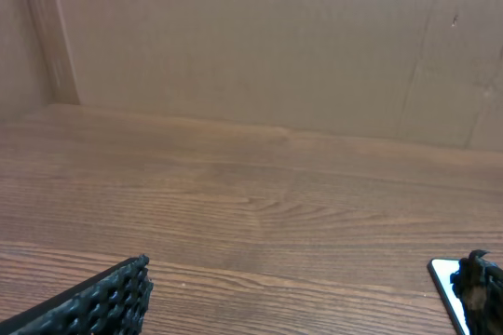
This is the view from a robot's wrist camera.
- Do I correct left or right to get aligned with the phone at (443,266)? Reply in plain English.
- The phone at (443,266)? right.
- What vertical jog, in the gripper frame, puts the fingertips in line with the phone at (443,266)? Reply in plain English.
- It's 162 mm down in the gripper's frame.
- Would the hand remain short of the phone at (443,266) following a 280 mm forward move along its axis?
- No.
